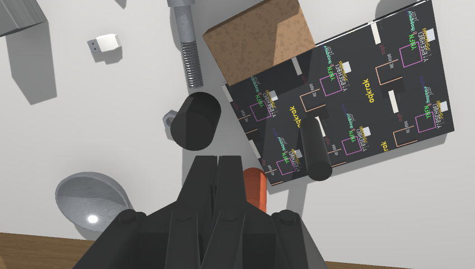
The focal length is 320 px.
The forward distance from the fingertips along the approach axis to the cylinder at (196, 121) is 176 millimetres.
With respect to the fingers, the cylinder at (315, 150) is located on the right.
Relative to the gripper, the nut is on the left.
In end-effector coordinates, the vertical delta from the gripper's pointing axis to the box at (259, 38) is 26 millimetres up.
